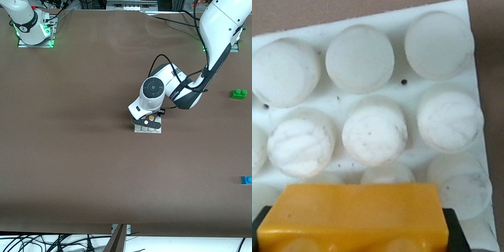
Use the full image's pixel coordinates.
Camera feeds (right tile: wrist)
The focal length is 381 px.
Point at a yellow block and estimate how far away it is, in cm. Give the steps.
Pixel: (352, 234)
Endpoints: (259, 247), (447, 247)
Size in pixels = 447 − 259 = 188 px
True size ≈ 5.9 cm
Distance from the camera = focal length × true size ÷ size in pixels = 381 × 5.9 ÷ 188 = 12.0 cm
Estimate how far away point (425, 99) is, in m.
0.149
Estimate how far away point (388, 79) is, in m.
0.155
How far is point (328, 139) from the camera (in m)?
0.148
